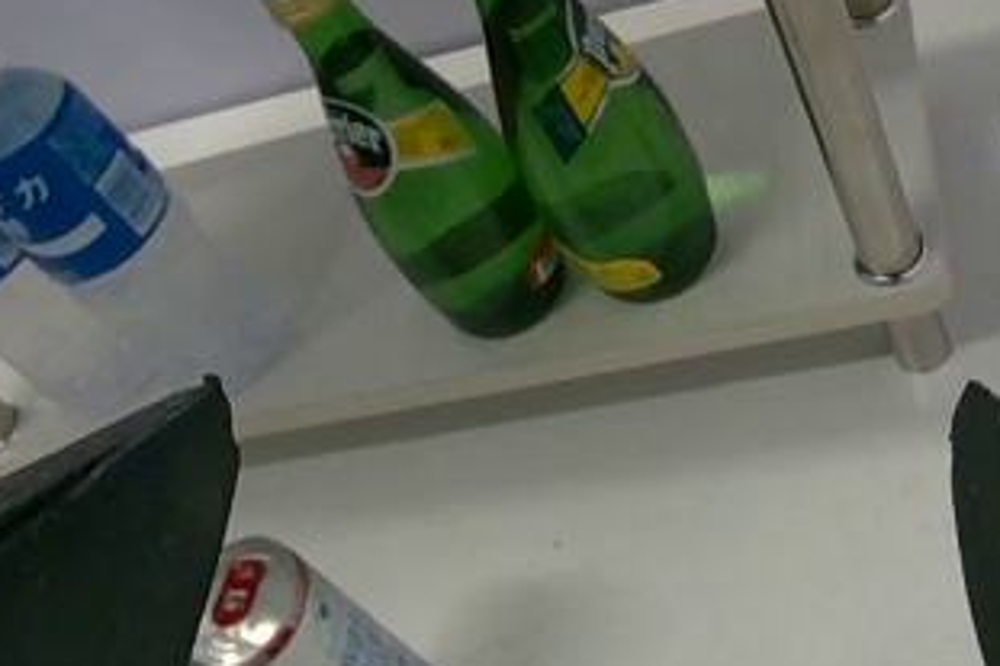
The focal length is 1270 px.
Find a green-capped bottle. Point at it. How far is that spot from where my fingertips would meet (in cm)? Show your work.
Where the fingertips would meet: pixel (585, 424), depth ≈ 14.9 cm
Green-capped bottle: pixel (445, 201), depth ≈ 49.6 cm
Forward = object depth − fingertip depth = 49.6 − 14.9 = 34.7 cm
Right of the fingertips ≈ -6.7 cm
Down from the fingertips ≈ -4.4 cm
Distance = √(forward² + right² + down²) = √(34.7² + (-6.7)² + (-4.4)²) = 35.6 cm
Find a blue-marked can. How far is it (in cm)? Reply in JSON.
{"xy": [287, 645], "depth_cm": 41.3}
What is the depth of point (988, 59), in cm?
64.7
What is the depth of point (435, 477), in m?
0.606
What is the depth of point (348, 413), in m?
0.578
